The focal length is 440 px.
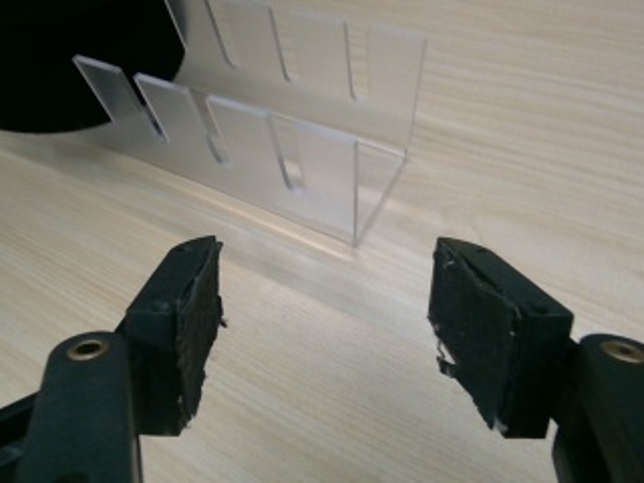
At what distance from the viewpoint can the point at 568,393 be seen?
2.79 inches

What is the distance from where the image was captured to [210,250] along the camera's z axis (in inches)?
3.64

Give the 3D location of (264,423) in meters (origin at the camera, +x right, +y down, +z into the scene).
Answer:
(-0.022, 0.071, 0.169)

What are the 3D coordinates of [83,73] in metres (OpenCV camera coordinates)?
(-0.110, -0.078, 0.193)

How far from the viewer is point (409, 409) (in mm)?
170

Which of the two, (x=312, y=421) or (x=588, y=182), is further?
(x=588, y=182)

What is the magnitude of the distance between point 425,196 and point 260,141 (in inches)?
3.62

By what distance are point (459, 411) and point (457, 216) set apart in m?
0.091

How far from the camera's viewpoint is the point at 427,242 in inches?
8.23

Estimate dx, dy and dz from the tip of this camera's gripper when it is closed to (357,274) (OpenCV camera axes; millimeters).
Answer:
(16, 9, 90)

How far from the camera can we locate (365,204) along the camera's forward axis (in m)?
0.223

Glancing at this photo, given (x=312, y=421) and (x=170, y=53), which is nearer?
(x=312, y=421)

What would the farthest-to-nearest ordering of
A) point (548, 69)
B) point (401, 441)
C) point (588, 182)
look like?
point (548, 69) > point (588, 182) > point (401, 441)

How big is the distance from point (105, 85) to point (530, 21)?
0.882 feet

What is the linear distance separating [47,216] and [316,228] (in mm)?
151

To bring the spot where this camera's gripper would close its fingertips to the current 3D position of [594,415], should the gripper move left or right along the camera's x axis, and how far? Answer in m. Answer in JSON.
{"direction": "right", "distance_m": 0.037}

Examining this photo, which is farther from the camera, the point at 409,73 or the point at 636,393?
the point at 409,73

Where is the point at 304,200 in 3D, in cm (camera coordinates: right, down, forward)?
(-0.8, -1.9, 20.1)

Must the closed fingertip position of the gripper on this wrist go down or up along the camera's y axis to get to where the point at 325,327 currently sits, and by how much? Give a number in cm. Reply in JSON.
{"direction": "down", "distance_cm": 3.0}

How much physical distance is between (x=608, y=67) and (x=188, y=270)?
0.290m

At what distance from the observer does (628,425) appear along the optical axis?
56 millimetres

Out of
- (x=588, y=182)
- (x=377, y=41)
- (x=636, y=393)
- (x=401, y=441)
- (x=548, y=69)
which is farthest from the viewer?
(x=548, y=69)

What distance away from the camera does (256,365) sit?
7.14 inches

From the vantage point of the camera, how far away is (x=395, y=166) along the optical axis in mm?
236

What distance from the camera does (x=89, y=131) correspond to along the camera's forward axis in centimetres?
25.3

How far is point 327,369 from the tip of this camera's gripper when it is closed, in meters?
0.081

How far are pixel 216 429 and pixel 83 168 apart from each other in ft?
0.572
